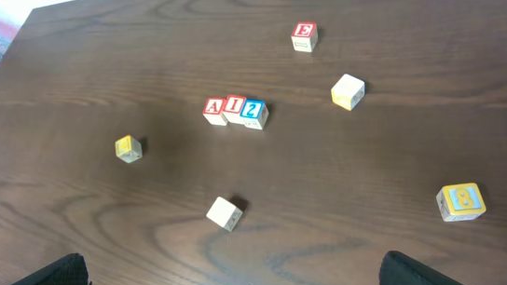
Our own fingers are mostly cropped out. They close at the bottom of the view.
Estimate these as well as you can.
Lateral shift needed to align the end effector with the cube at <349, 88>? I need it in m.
Right 0.153 m

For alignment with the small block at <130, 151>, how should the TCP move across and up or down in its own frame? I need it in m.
Left 0.163 m; down 0.111 m

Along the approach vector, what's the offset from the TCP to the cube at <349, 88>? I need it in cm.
32.6 cm

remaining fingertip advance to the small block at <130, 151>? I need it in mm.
380 mm

